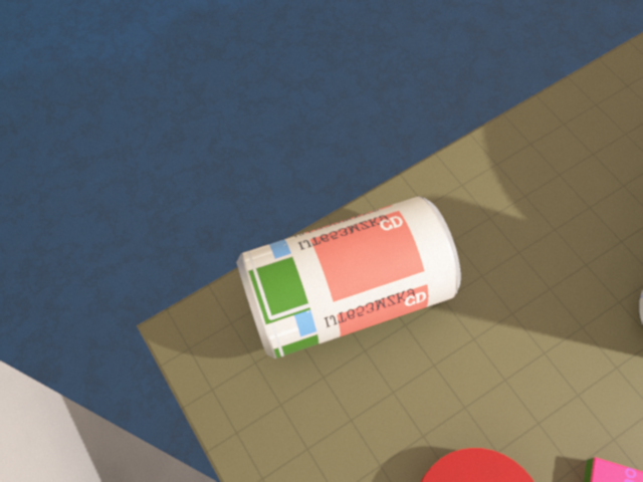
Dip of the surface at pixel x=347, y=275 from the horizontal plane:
20 degrees
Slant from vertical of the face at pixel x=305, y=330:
27 degrees
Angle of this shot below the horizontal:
65 degrees
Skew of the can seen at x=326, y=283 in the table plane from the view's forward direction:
75 degrees
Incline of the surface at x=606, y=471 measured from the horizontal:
0 degrees
